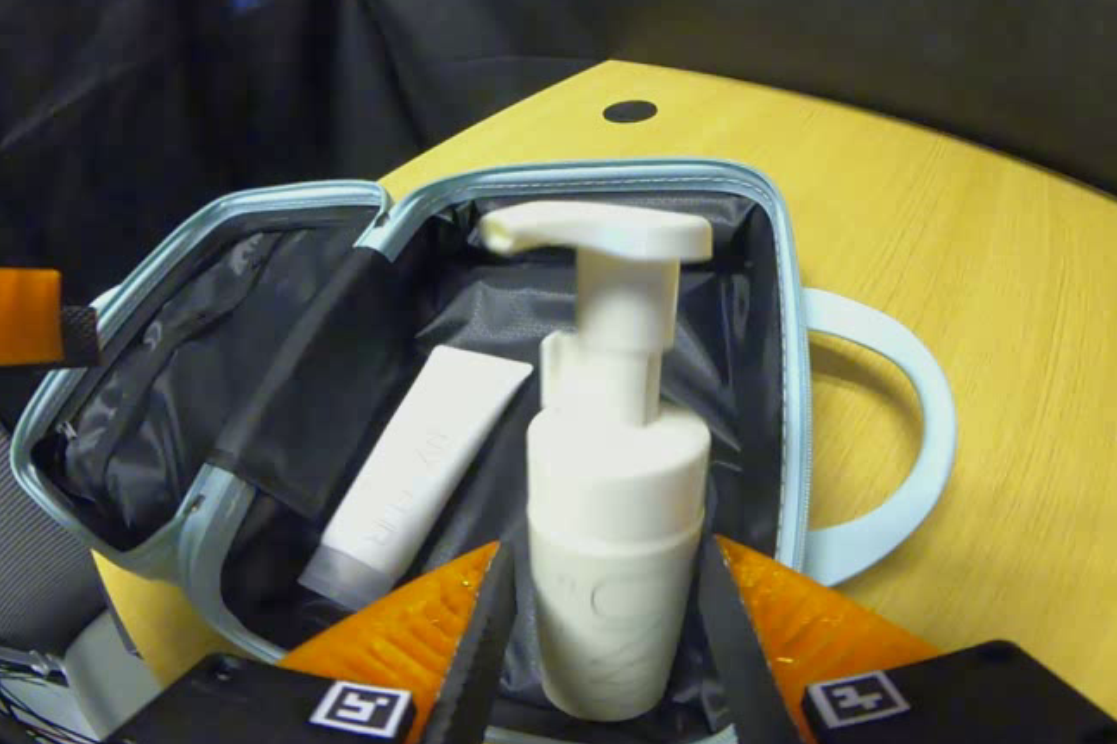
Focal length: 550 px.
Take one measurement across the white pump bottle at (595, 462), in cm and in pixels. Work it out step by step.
True size: about 3.9 cm
Endpoints: (525, 462), (710, 462)
Size in the image = 710 - 525 = 185 px
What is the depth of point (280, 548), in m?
0.184
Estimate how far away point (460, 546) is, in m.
0.212
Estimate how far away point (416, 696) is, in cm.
6.9
